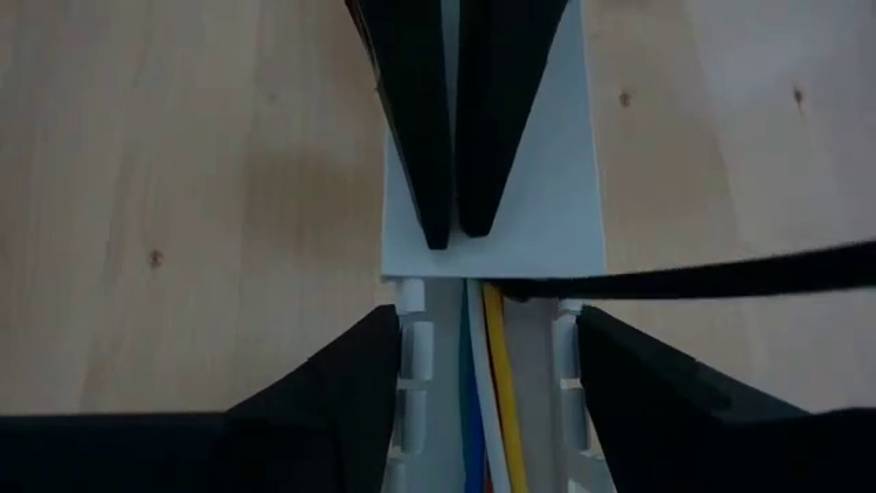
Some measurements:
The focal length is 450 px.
pointing at the flat white strip @ (527,206): required horizontal and vertical move
A. 0.8 centimetres to the right, then 3.0 centimetres down B. 0.8 centimetres to the right, then 3.0 centimetres up
=> B.
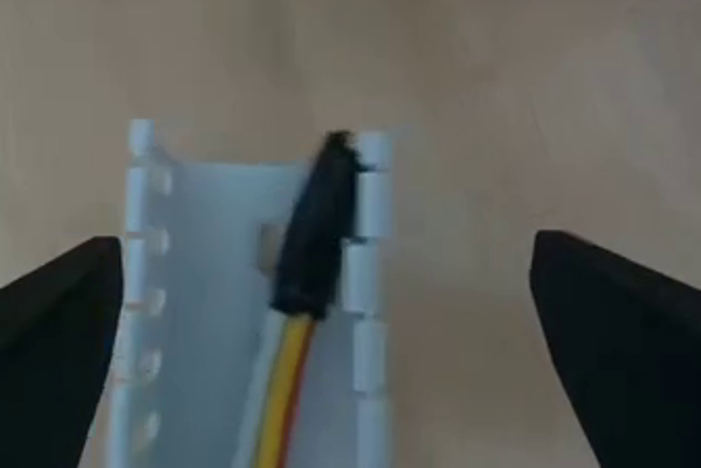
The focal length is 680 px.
pointing at the slotted channel @ (197,375): required horizontal and vertical move
A. 2.7 centimetres to the left, then 5.7 centimetres down B. 2.7 centimetres to the right, then 5.7 centimetres down C. 2.7 centimetres to the left, then 5.7 centimetres up D. 2.7 centimetres to the right, then 5.7 centimetres up
=> A.
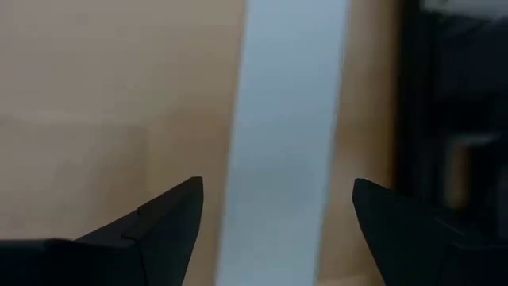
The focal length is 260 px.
pointing at the flat white strip @ (290,119): required horizontal and vertical move
A. 0.6 centimetres to the right, then 2.2 centimetres up B. 0.6 centimetres to the right, then 2.2 centimetres down
=> A.
